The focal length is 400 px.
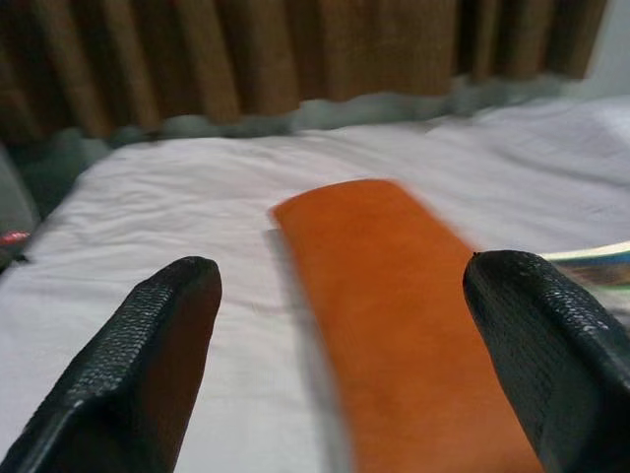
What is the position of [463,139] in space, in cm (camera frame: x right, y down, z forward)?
(34.5, -22.9, 94.8)

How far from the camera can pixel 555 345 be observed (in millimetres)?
66

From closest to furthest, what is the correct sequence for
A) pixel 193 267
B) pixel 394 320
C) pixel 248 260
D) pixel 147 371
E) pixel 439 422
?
1. pixel 147 371
2. pixel 193 267
3. pixel 439 422
4. pixel 394 320
5. pixel 248 260

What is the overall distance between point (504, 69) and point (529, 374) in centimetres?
114.9

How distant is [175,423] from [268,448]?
333mm

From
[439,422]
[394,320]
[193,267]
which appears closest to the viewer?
[193,267]

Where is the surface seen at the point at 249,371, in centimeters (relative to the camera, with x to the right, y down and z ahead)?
(-7.4, 14.8, 43.8)

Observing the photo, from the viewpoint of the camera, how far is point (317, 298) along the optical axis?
1.434 feet

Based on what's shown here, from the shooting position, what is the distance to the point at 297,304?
52.3 centimetres

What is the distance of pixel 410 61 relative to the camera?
37.18 inches

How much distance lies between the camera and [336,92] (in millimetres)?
1013

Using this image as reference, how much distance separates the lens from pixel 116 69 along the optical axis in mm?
897

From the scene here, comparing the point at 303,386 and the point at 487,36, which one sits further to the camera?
the point at 487,36

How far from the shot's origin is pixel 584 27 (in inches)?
37.46

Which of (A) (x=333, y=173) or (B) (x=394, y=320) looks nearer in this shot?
(B) (x=394, y=320)

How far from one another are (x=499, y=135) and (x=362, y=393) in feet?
2.715

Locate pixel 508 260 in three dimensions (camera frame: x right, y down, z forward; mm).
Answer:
(41, 5, 86)

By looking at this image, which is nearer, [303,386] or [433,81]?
[303,386]

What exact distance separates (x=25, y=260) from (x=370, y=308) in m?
0.612

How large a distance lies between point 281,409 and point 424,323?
0.167 m

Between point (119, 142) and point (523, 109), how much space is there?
106.4 cm

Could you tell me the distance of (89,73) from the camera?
877 millimetres

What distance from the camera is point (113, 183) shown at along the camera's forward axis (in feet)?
2.896
